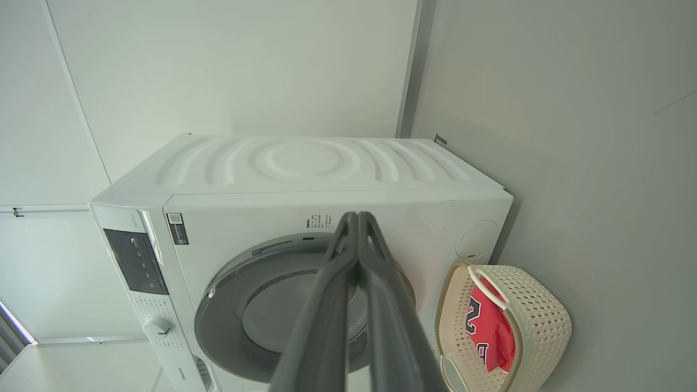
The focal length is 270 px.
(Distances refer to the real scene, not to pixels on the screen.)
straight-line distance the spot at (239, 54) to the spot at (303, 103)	0.21 metres
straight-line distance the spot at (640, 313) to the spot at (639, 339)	0.03 metres
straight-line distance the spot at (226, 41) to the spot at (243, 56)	0.05 metres
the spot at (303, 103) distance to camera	0.81 metres
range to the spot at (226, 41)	0.72 metres
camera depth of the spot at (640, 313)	0.28 metres
